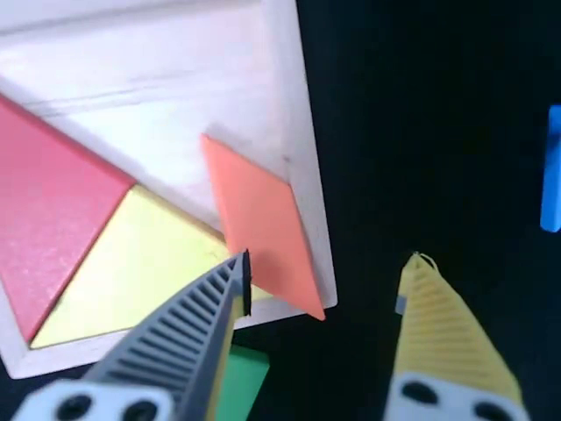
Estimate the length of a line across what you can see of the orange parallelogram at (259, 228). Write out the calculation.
Physical size ≈ 2.8 cm
Edge pixels: (225, 237), (299, 218)
Size in the image = √((299 - 225)² + (237 - 218)²) = 76 px
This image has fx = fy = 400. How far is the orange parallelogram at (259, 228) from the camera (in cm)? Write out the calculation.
Depth = focal length · physical size / size in the image = 400 · 2.8 / 76 = 14.7 cm
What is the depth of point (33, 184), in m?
0.126
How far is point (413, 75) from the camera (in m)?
0.140
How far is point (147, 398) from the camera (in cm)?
7.0
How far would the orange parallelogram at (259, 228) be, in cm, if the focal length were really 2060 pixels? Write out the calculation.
Depth = focal length · physical size / size in the image = 2060 · 2.8 / 76 = 75.9 cm
